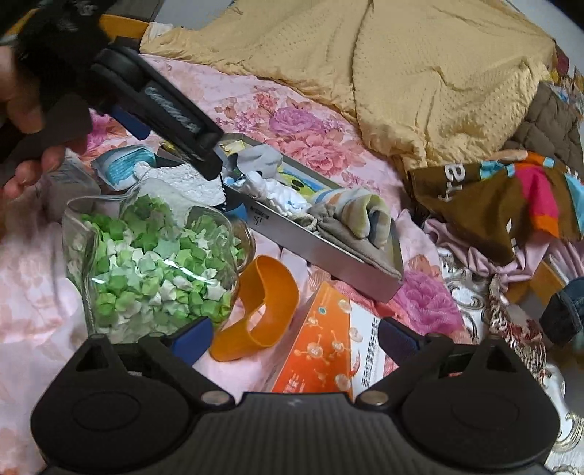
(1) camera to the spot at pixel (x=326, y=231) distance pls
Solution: It's 324 mm away.
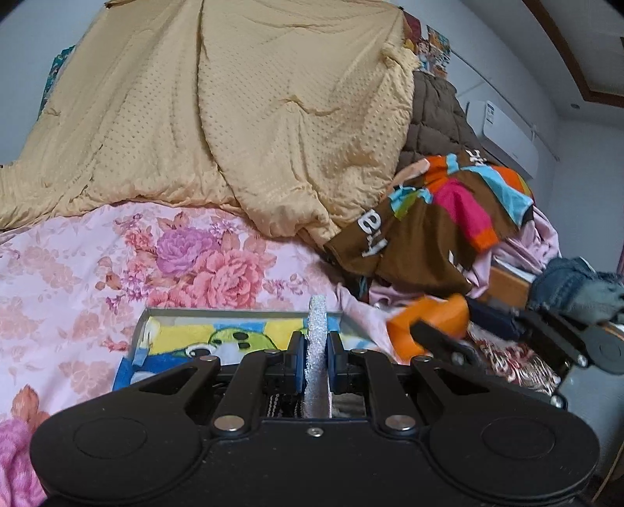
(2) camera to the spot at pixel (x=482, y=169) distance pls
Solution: It's 599 mm away.
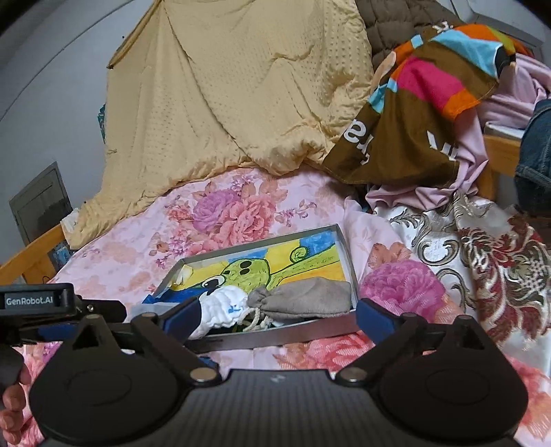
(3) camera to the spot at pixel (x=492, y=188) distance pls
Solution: It's 325 mm away.
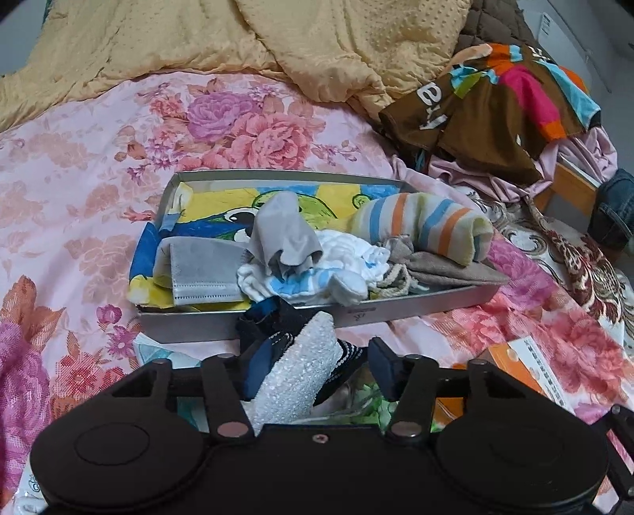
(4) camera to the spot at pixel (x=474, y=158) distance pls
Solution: It's 437 mm away.
